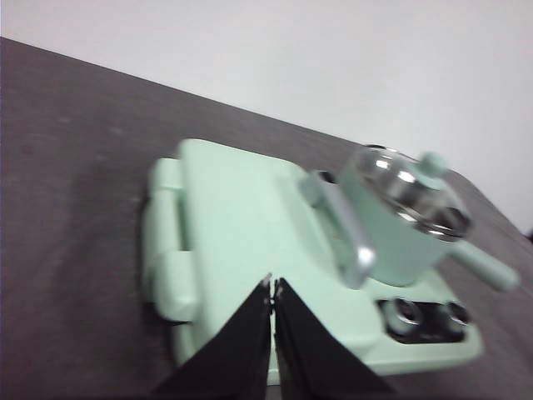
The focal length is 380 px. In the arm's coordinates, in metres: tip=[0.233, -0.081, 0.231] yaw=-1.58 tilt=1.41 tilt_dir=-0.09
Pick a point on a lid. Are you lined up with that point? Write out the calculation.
Lid: at (410, 183)
Going straight down, the gripper lands: below the picture
Error right in the picture ~ 0.185 m
Error up in the picture ~ 0.282 m
Picture right, in the arm's axes = (cos(yaw), sin(yaw)) = (cos(-1.58), sin(-1.58)) = (-0.009, -1.000)
Picture up, in the arm's axes = (-sin(yaw), cos(yaw)) = (1.000, -0.009)
Move = error right * picture right + error up * picture up = 0.185 * (-0.009, -1.000) + 0.282 * (1.000, -0.009) = (0.280, -0.188) m
Goal = tip + move = (0.233, -0.081) + (0.280, -0.188) = (0.513, -0.269) m
Length of the move = sqrt(0.280**2 + (-0.188)**2) = 0.337 m
Lined up (within 0.02 m)? 0.337 >= 0.02, so no
